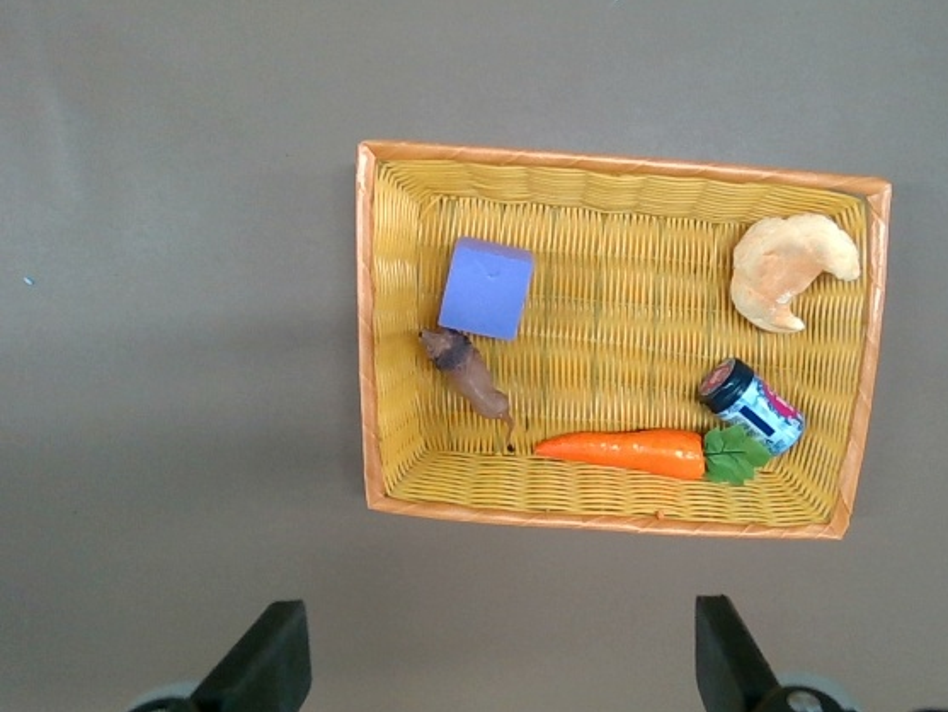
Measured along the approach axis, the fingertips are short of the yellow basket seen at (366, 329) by 33.4 cm.
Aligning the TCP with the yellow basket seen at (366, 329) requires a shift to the left.
